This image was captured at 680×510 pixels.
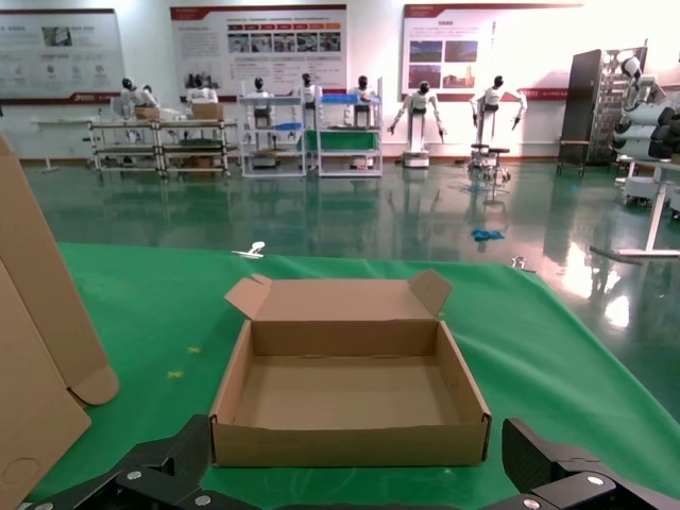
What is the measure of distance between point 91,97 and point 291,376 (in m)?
6.418

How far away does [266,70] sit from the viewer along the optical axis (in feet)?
18.349

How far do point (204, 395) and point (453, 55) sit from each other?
6.009 metres

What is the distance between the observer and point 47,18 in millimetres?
5219

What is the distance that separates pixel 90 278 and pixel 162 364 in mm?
339

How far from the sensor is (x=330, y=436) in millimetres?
347

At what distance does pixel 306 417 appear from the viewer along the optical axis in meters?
0.421

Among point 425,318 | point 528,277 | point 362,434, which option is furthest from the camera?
point 528,277

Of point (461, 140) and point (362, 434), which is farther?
point (461, 140)

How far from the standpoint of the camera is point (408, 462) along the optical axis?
1.187ft

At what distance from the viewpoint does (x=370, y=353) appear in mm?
525

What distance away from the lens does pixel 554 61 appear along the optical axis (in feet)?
17.911

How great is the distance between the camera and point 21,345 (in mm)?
360

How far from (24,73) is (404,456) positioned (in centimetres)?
705.6

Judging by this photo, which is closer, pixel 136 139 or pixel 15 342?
pixel 15 342

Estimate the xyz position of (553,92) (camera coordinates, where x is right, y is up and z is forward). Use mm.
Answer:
(2868, 2229, 5609)

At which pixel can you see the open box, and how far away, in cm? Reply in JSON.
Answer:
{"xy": [352, 373], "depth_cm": 49.2}

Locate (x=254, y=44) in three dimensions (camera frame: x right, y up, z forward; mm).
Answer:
(-1164, 2829, 5497)
